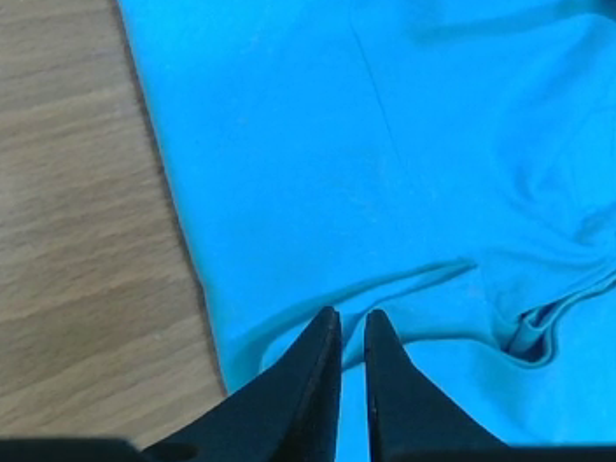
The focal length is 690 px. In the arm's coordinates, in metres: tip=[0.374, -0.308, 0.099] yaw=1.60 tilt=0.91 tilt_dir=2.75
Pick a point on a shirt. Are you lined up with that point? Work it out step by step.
Shirt: pixel (392, 72)
Spot straight below the gripper: (251, 284)
Offset right in the image ~ 0.050 m
Offset up in the image ~ 0.069 m
Image right, in the arm's axes = (cos(yaw), sin(yaw)) = (cos(1.60), sin(1.60)) = (-0.029, 1.000)
Image up, in the arm's axes = (-sin(yaw), cos(yaw)) = (-1.000, -0.029)
Move = offset right * image right + offset up * image up = 0.050 * (-0.029, 1.000) + 0.069 * (-1.000, -0.029) = (-0.070, 0.048) m
Goal = tip + move = (0.374, -0.308) + (-0.070, 0.048) = (0.304, -0.260) m
Distance to move = sqrt((-0.070)**2 + 0.048**2) = 0.085 m
Lined up (within 0.02 m)? 0.085 >= 0.02, so no
